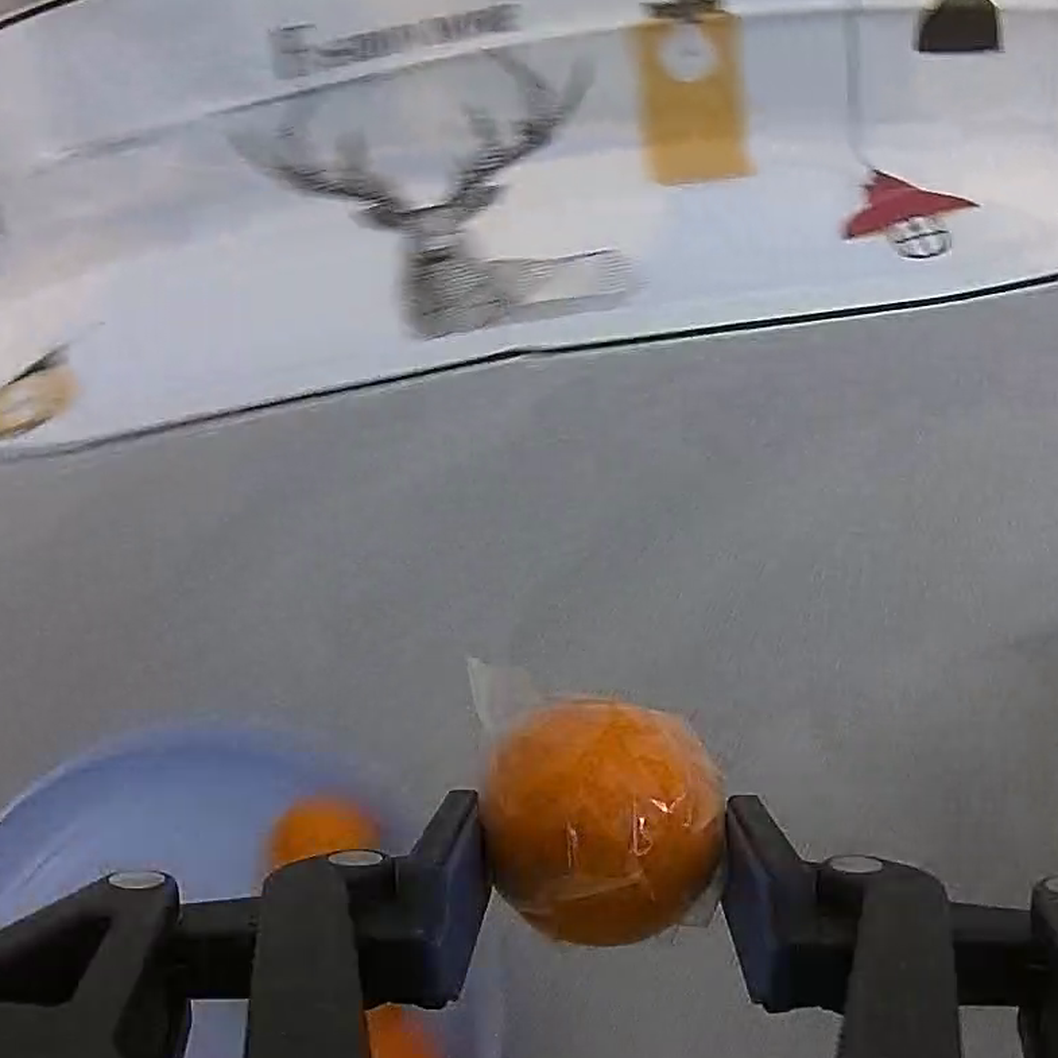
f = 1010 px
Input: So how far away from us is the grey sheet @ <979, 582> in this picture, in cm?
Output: ~37.4 cm
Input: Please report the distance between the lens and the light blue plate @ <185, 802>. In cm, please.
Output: ~30.9 cm
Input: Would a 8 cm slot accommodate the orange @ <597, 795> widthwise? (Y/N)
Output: Y
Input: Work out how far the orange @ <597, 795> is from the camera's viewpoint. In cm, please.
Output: ~12.6 cm
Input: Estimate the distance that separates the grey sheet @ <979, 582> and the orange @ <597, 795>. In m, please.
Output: ~0.288 m
